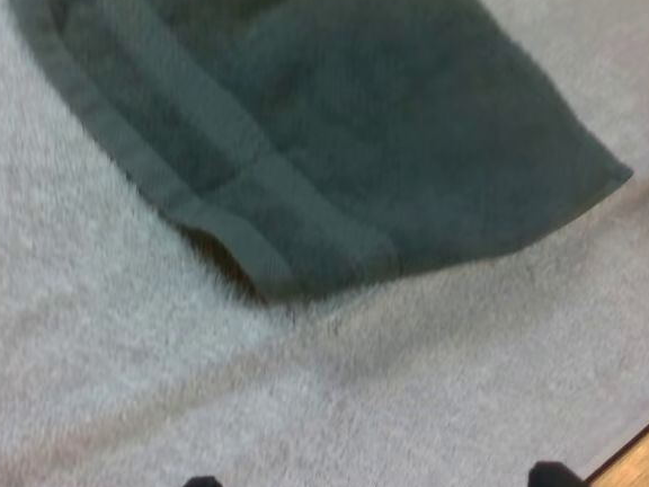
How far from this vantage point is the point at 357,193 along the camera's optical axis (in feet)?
1.234

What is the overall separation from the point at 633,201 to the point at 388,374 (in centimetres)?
22.6

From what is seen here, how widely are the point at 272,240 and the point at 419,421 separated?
118mm

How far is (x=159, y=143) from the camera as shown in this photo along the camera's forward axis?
1.128 ft

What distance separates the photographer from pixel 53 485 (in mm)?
278

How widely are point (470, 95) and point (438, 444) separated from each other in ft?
0.712

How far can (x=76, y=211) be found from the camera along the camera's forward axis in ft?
1.049

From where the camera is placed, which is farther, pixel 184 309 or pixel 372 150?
pixel 372 150

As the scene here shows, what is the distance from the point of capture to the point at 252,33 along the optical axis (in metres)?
0.388

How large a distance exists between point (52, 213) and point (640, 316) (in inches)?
13.44

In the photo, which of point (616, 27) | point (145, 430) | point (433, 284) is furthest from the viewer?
point (616, 27)

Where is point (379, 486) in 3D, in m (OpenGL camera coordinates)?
(0.026, -0.115, -0.326)

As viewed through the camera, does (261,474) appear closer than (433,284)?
Yes

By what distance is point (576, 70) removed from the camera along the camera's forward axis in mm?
480

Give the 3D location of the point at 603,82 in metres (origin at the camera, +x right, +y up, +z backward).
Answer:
(0.198, 0.114, -0.486)

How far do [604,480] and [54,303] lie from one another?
0.297 m

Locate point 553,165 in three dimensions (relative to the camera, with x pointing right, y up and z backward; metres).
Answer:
(0.147, 0.050, -0.438)

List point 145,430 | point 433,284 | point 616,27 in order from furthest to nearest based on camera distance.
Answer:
point 616,27 → point 433,284 → point 145,430

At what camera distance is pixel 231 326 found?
0.327 metres

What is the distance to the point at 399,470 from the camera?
332 millimetres

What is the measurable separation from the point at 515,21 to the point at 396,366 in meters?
0.267

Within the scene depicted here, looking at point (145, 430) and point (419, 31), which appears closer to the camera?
point (145, 430)

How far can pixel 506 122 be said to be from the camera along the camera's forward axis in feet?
1.430
